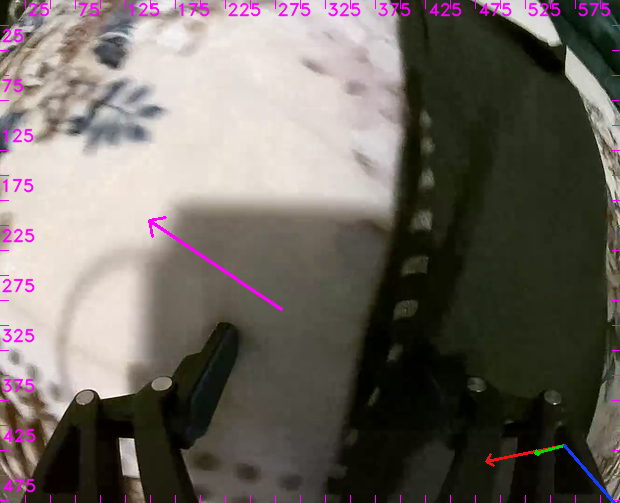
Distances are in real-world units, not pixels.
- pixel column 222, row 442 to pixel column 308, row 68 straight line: 20 cm
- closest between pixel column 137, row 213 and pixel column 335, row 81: Pixel column 137, row 213
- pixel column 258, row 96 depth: 13 cm
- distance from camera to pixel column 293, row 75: 14 cm
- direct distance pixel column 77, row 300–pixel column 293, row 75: 16 cm
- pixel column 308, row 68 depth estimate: 15 cm
